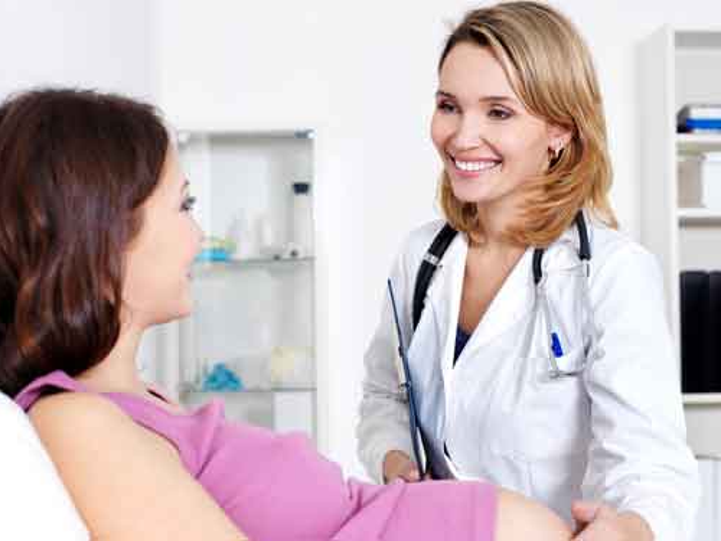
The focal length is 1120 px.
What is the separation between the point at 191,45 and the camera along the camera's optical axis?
12.4ft

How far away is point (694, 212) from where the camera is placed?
137 inches

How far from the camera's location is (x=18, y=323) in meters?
1.16

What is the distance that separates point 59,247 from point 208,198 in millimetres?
2688

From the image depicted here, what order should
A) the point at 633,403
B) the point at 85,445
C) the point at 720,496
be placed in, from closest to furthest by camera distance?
1. the point at 85,445
2. the point at 633,403
3. the point at 720,496

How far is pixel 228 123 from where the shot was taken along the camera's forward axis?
12.3ft

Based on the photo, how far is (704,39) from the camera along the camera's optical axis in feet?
12.1

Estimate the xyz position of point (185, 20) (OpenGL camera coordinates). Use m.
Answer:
(-0.59, 0.84, -3.78)

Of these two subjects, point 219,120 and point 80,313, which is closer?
point 80,313

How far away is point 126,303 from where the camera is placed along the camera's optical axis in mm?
1265

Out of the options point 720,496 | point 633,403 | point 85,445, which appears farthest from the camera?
point 720,496

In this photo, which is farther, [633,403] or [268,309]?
[268,309]

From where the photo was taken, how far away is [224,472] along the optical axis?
1.18m

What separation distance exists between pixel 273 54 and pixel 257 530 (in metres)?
2.81

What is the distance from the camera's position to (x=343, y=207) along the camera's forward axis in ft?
12.4

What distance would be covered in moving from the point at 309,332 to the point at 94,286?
103 inches

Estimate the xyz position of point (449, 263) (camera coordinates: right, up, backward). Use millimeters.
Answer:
(143, 12, -1802)

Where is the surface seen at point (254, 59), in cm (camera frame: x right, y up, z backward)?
(-36, 71, -379)

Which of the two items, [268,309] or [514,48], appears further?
[268,309]

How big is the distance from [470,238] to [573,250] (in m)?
0.23

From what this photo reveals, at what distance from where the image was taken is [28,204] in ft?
3.75

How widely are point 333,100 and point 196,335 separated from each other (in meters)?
0.92

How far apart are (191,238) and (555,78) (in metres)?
0.65
